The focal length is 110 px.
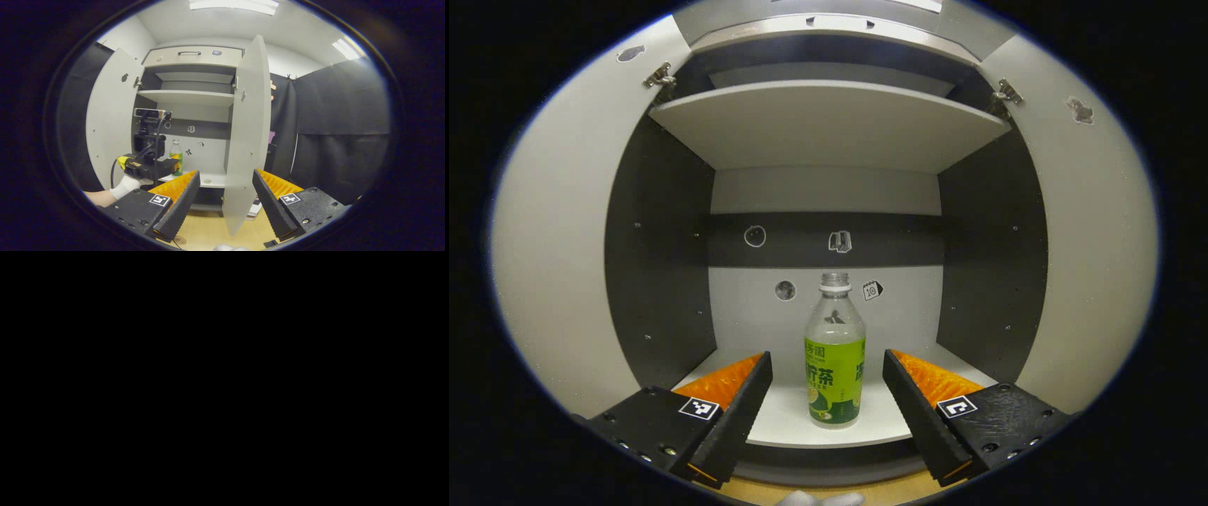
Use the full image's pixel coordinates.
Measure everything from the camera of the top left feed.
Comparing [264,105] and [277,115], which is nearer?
[264,105]

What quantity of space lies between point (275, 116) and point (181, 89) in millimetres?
842

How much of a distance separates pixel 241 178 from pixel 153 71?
0.70m

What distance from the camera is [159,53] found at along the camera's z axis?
1.298 ft

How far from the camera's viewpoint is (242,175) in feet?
0.86

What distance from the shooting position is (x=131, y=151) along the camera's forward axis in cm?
39.0

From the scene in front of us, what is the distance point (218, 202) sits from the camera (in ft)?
1.85

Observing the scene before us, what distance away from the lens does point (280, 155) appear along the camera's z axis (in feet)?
3.15

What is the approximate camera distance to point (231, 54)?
1.473 ft

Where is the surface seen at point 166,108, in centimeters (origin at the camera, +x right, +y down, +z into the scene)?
(-35.1, -13.8, 61.9)

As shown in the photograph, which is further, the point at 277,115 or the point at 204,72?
the point at 277,115

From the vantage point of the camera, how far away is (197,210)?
1.664ft

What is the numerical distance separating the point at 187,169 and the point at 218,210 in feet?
1.20

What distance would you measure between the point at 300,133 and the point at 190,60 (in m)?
1.12

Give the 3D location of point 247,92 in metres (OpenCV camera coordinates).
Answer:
(0.067, -0.110, 0.281)

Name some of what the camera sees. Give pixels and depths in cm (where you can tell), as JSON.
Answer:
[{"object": "handle", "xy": [189, 53], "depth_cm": 42.5}, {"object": "bottle", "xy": [176, 156]}, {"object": "round coaster", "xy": [179, 239]}]

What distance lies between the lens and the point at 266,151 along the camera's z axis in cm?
18.4
